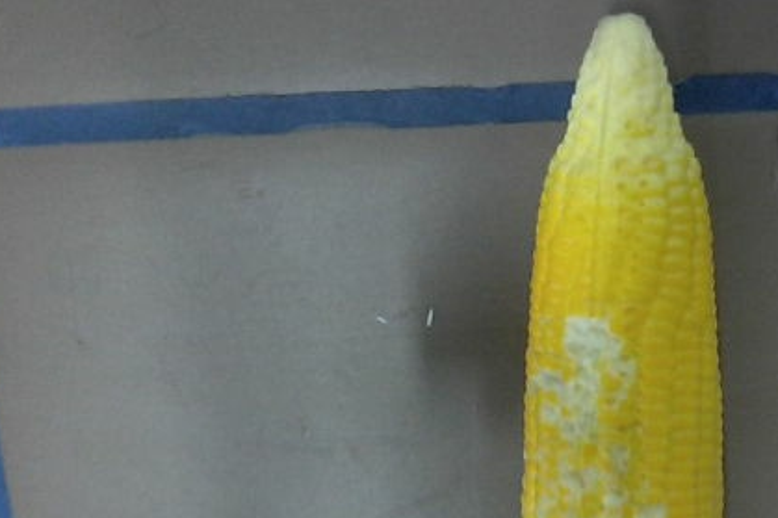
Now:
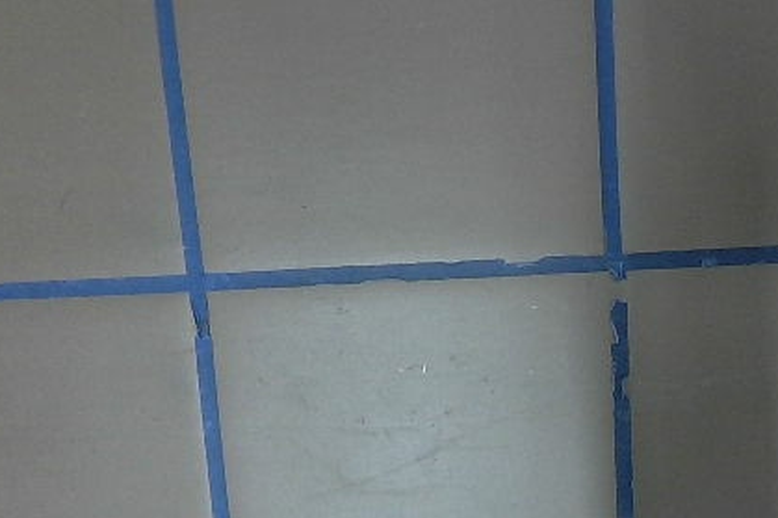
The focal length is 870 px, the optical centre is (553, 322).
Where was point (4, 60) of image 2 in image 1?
out of view
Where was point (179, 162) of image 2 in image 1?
out of view
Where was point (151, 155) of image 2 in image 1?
out of view
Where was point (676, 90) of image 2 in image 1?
out of view
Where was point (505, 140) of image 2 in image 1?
out of view
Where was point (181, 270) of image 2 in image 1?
out of view
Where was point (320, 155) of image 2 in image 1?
out of view
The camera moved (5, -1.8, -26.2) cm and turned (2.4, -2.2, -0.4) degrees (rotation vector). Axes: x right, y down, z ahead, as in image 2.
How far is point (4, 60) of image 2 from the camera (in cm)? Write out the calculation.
In image 1: out of view, so can't triangulate
Depth ≈ 46.7 cm
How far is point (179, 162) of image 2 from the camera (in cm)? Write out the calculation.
In image 1: out of view, so can't triangulate
Depth ≈ 47.9 cm
